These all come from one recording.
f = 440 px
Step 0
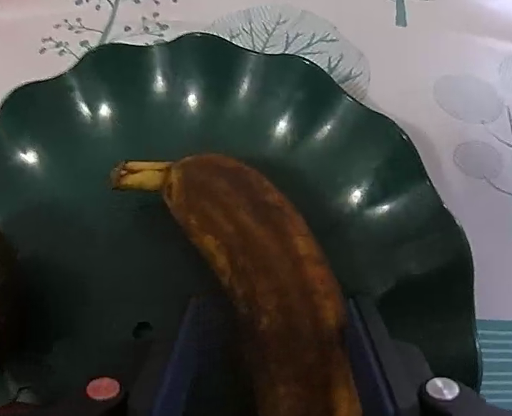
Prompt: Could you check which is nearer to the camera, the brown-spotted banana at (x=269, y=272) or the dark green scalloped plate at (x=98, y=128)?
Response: The brown-spotted banana.

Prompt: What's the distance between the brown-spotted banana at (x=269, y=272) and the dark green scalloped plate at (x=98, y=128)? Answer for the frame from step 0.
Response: 10.4 centimetres.

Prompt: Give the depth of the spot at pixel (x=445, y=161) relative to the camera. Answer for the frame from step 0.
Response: 17.7 centimetres.

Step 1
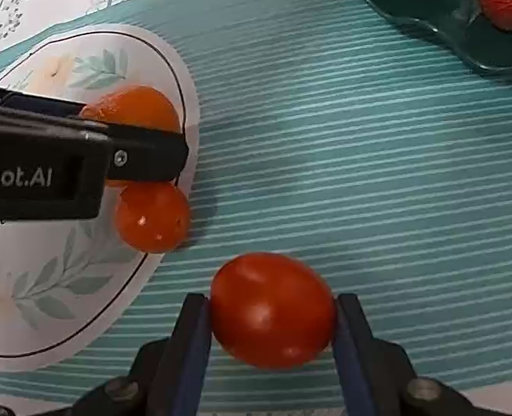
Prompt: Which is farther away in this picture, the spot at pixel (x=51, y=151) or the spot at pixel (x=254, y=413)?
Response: The spot at pixel (x=254, y=413).

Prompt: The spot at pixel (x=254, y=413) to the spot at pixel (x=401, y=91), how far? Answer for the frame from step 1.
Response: 13.6 centimetres.

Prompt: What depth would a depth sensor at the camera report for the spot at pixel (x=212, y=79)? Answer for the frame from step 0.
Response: 17.6 centimetres.

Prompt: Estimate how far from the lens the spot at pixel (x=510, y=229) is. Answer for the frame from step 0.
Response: 16.4 centimetres.

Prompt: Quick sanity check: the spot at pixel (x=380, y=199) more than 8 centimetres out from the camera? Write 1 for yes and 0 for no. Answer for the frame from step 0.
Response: 1

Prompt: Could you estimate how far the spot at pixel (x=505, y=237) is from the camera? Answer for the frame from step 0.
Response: 16.3 centimetres.

